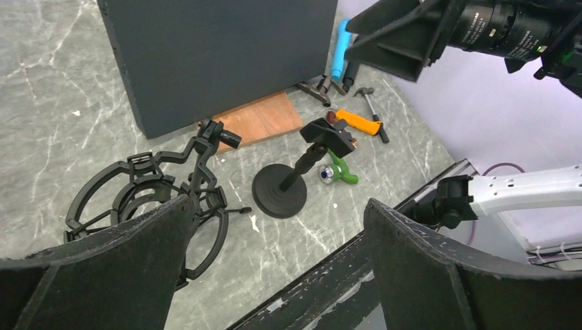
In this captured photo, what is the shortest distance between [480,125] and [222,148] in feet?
2.20

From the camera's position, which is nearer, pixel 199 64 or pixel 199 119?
pixel 199 64

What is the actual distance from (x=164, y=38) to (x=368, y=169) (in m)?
0.49

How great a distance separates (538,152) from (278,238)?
653mm

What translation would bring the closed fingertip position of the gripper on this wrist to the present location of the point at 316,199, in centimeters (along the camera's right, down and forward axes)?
(6.0, 4.9, 45.6)

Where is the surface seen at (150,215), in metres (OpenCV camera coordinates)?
(-0.052, 0.018, 0.111)

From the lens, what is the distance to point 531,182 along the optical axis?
19.04 inches

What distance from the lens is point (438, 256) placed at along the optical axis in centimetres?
7.8

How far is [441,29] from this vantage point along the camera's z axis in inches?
10.70

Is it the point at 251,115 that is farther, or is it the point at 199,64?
the point at 251,115

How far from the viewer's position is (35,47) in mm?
527

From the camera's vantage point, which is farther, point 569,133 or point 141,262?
point 569,133

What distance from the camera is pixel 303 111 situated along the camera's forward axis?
27.31 inches

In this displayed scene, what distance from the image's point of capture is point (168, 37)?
424 millimetres

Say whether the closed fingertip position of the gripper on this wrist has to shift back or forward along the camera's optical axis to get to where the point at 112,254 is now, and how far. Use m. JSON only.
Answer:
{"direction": "back", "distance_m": 0.069}

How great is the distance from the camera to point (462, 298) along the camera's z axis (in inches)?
2.58

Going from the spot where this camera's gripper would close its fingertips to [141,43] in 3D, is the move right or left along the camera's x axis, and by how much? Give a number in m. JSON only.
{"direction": "left", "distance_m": 0.199}

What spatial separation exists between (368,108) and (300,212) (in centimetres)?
36.4

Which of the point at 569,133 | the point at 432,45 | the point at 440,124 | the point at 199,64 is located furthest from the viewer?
the point at 440,124

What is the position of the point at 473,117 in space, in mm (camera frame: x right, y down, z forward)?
(490, -130, 783)

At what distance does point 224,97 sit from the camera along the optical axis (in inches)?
22.08

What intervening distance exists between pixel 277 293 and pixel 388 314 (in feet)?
1.40

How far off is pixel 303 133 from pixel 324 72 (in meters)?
0.40

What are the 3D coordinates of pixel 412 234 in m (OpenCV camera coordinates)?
(0.040, 0.022, 0.096)

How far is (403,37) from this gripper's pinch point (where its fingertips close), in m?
0.23

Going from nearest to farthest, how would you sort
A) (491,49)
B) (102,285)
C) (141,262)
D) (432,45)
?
(102,285) < (141,262) < (432,45) < (491,49)

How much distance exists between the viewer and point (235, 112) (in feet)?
1.99
